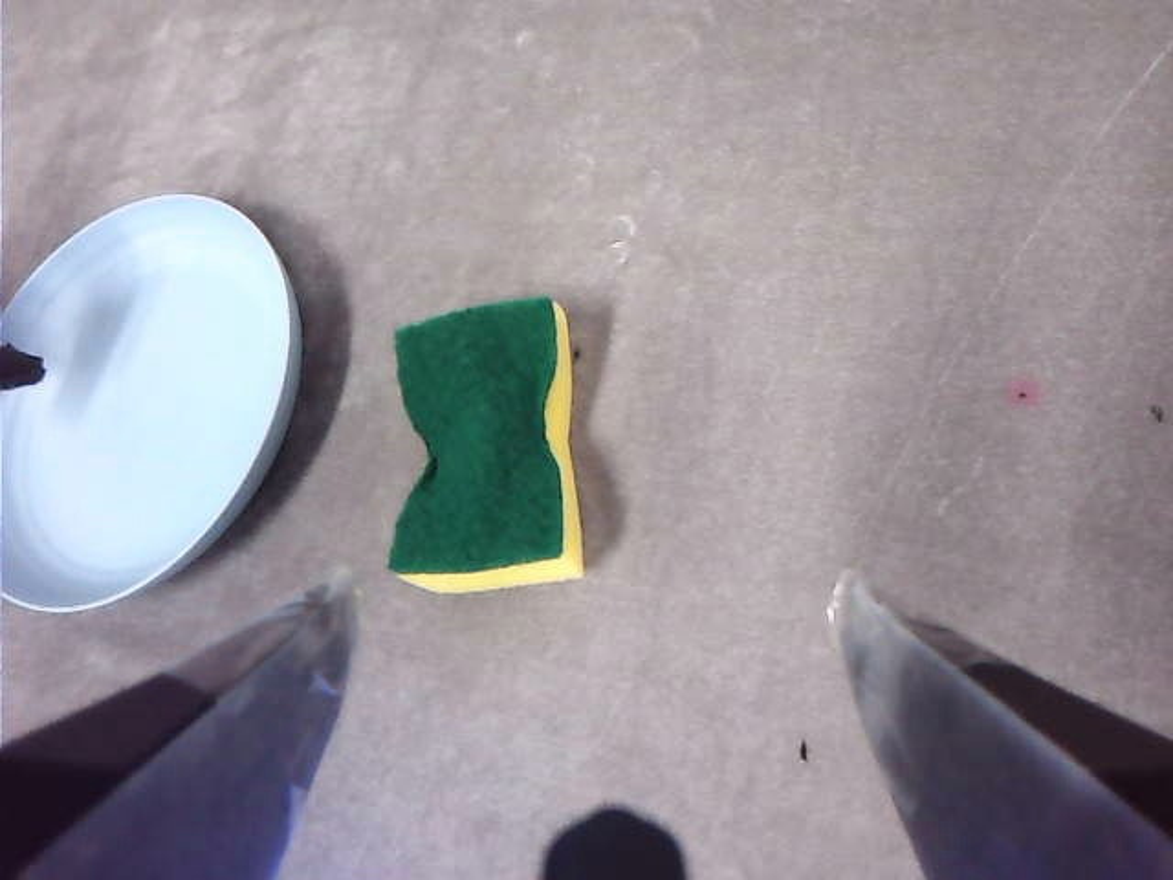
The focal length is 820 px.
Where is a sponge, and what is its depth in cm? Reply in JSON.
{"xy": [486, 446], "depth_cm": 28.8}
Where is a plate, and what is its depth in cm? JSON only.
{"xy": [138, 395], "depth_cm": 39.9}
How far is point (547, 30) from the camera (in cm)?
38.9
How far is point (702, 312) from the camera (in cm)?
31.6
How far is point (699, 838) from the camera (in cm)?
26.2
